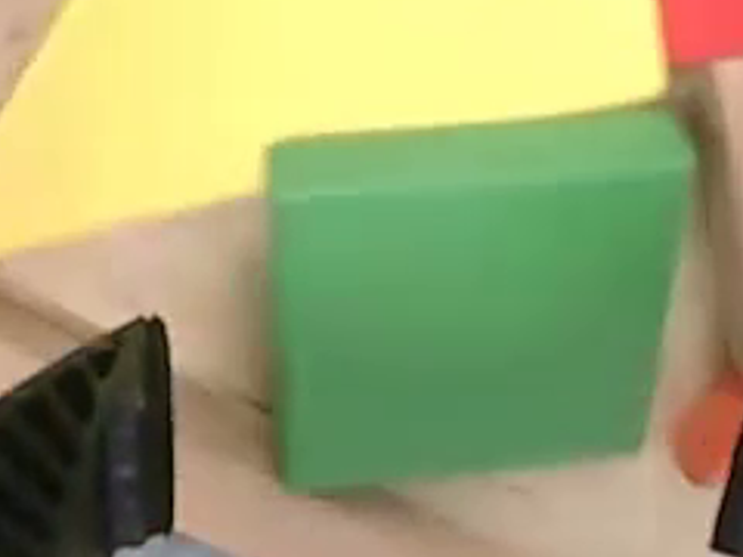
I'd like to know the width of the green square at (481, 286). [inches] It's about 1.4 in across.
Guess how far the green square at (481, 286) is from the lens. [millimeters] About 122 mm from the camera.
